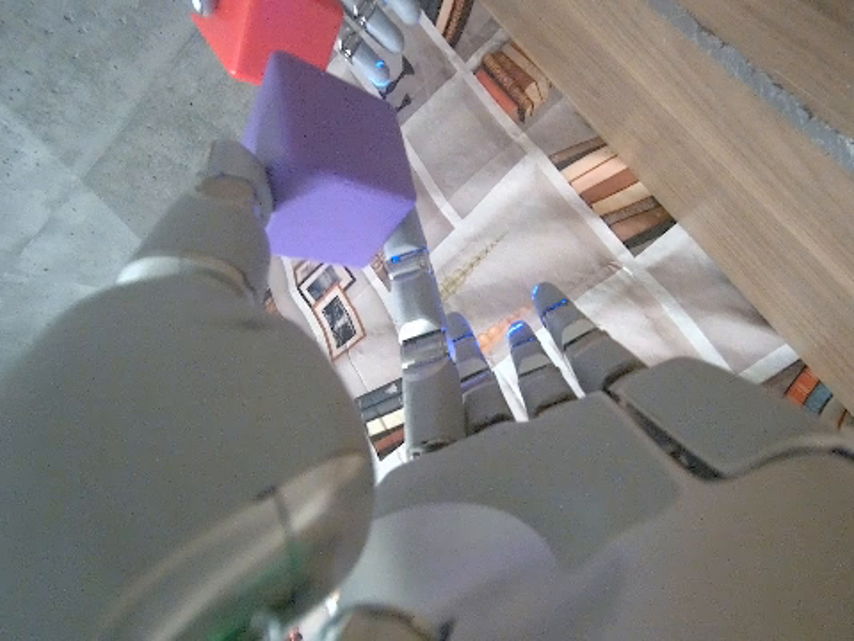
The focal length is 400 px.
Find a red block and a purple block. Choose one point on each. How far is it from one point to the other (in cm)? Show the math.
Red block: at (255, 27), depth ≈ 15.7 cm
Purple block: at (322, 130), depth ≈ 11.6 cm
Gap in the image plane ≈ 7.1 cm
Depth gap = 15.7 - 11.6 = 4.1 cm
Straight-line distance = sqrt(gap in the image plane^2 + depth gap^2) = sqrt(7.1^2 + 4.1^2) = 8.2 cm
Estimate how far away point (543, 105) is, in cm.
58.7
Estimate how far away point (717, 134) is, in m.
0.308
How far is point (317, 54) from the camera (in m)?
0.179
